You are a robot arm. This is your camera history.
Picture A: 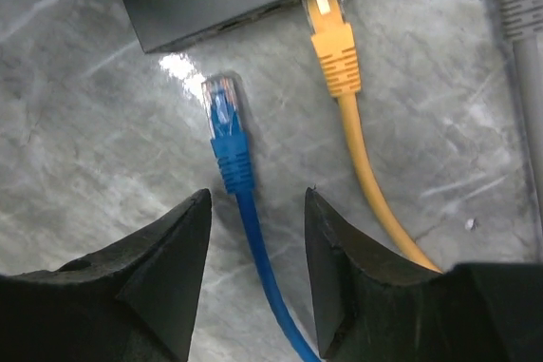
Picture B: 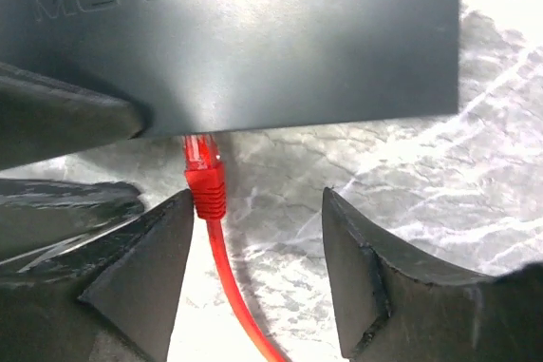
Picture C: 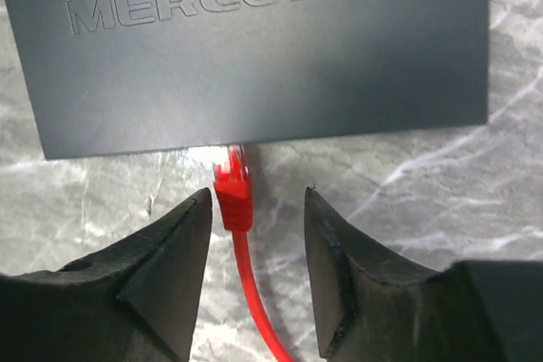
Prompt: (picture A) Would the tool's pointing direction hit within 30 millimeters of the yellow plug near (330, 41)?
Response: No

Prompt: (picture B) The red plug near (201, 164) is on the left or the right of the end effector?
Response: Left

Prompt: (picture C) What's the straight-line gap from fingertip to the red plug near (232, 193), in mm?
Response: 10 millimeters

